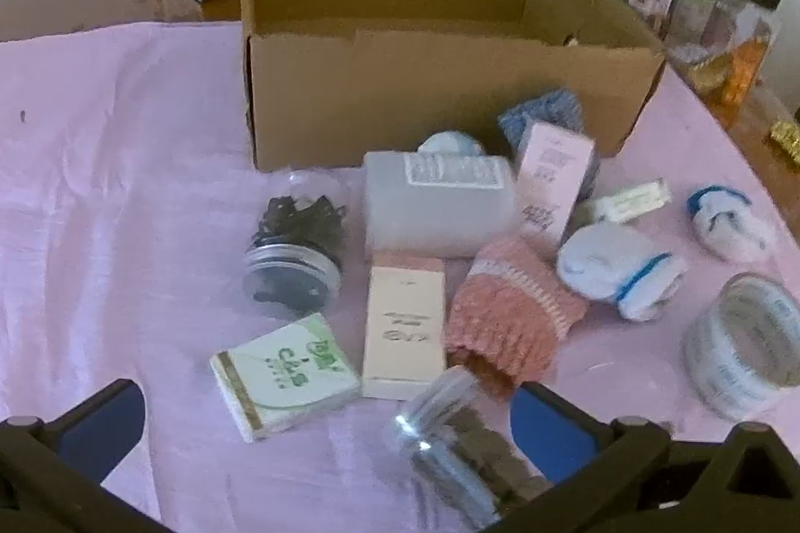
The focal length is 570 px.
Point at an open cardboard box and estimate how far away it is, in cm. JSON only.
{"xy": [411, 92], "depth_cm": 31.6}
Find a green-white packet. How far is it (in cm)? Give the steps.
Position in the image: (286, 376)
Edge pixels: (227, 402), (343, 352)
Size in pixels = sqrt((343 - 227)^2 + (402 - 352)^2) = 126 px
Actual size ≈ 6.0 cm
Depth = focal length * actual size / size in pixels = 570 * 6.0 / 126 = 27.1 cm
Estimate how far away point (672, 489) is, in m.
0.081
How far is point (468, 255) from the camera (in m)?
0.313
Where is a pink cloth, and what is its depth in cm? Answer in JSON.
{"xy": [48, 213], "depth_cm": 33.0}
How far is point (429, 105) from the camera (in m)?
0.326
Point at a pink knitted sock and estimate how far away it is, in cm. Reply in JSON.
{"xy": [510, 311], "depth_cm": 26.2}
